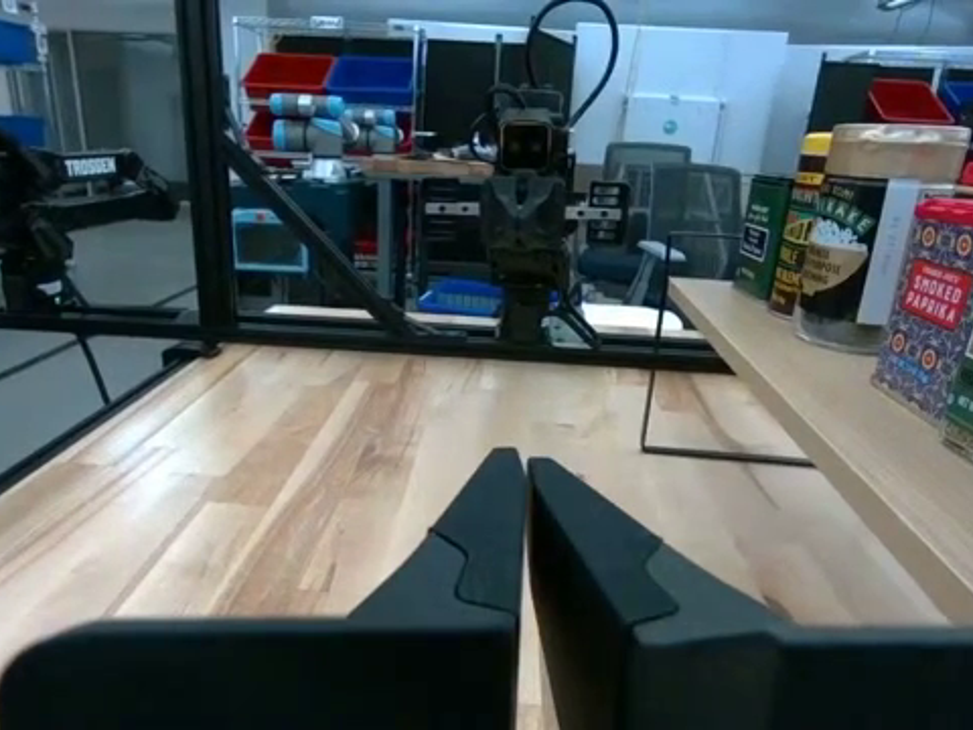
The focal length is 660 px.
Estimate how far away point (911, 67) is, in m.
4.015
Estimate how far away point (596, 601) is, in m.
0.067
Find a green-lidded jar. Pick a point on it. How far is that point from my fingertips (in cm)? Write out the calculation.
Where the fingertips would meet: pixel (526, 484), depth ≈ 10.9 cm
Green-lidded jar: pixel (769, 189), depth ≈ 43.1 cm
Ahead = object depth - fingertip depth = 43.1 - 10.9 = 32.2 cm
Right of the fingertips ≈ 19.2 cm
Down from the fingertips ≈ -13.9 cm
Total distance = √(ahead² + right² + down²) = √(32.2² + 19.2² + (-13.9)²) = 40.0 cm
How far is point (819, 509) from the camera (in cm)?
47.4
